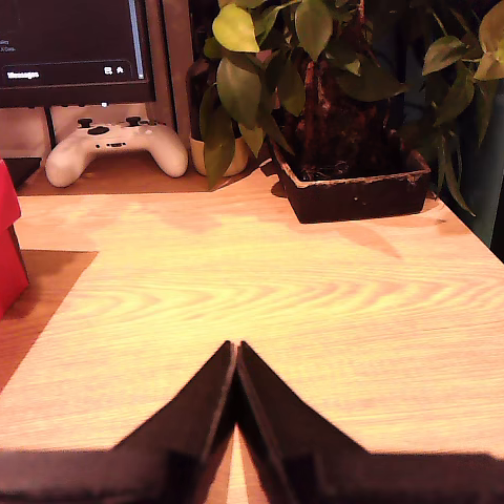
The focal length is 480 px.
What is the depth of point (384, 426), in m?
0.259
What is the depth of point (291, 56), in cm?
40.9
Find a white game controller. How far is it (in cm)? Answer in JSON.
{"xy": [89, 142], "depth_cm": 54.9}
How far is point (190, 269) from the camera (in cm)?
39.4
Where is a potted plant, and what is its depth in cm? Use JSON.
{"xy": [303, 81], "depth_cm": 43.2}
